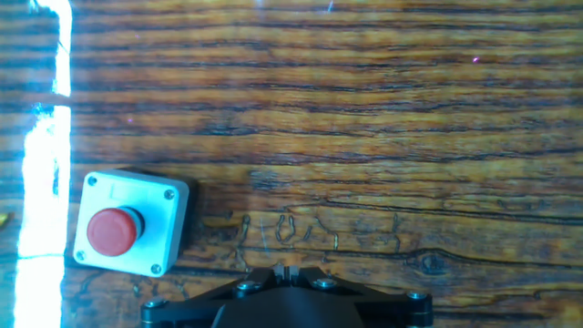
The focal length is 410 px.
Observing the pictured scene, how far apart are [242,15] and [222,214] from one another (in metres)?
0.182

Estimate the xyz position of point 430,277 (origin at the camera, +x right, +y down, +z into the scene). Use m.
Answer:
(0.125, 0.108, 0.380)

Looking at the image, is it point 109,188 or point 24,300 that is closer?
point 109,188

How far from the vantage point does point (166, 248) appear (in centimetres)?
31.0

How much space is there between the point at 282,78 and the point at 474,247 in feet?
0.765

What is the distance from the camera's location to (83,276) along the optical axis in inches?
14.99

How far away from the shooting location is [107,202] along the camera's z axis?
0.309 meters

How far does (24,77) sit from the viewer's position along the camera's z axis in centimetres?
37.4

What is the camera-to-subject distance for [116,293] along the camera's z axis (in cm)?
38.2

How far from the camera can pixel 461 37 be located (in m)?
0.371

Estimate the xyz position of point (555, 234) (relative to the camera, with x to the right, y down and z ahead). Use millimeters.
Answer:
(239, 68, 378)

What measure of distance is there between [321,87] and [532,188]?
21.3 centimetres

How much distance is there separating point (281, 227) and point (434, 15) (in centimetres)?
23.6

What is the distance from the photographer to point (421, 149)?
14.77 inches

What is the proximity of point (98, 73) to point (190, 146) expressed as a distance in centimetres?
10.5

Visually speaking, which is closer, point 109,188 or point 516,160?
point 109,188

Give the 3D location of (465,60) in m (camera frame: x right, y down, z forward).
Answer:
(0.153, -0.090, 0.372)

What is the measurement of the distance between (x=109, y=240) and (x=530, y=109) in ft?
1.197

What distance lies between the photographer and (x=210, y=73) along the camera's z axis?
1.224 feet

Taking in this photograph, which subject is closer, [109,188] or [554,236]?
[109,188]

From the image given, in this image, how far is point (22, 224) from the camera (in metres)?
0.379
